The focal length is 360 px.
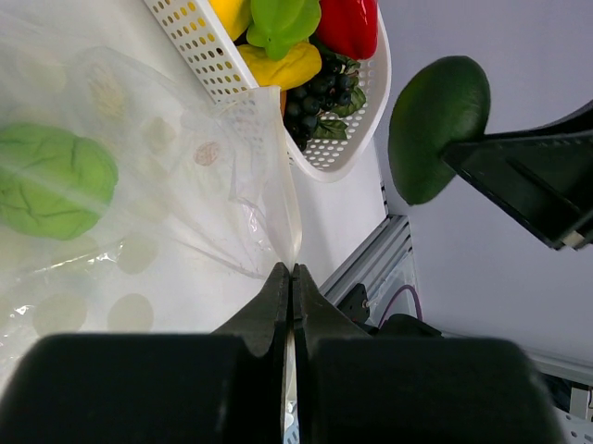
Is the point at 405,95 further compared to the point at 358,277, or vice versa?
the point at 358,277

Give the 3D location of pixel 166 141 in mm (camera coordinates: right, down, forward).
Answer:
(-113, -72, 310)

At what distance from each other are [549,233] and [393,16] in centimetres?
49.1

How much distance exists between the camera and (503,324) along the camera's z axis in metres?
0.727

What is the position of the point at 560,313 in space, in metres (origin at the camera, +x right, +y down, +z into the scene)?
(0.474, 0.159, 0.645)

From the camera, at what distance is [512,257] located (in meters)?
0.647

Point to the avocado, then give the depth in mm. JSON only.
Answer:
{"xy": [435, 125], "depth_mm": 213}

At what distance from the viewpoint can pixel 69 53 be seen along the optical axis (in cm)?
25.7

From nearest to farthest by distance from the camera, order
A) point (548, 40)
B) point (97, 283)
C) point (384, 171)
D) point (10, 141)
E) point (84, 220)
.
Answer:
point (10, 141), point (84, 220), point (97, 283), point (548, 40), point (384, 171)

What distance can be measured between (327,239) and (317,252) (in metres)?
0.030

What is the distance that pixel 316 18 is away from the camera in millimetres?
288

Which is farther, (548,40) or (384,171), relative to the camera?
(384,171)

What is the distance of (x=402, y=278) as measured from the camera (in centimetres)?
74.1

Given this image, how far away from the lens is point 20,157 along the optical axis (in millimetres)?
226

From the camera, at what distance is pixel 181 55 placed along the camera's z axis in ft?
1.062

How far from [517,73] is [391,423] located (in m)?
0.618

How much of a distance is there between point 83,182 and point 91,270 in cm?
6.8

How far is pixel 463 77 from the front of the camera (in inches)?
8.12
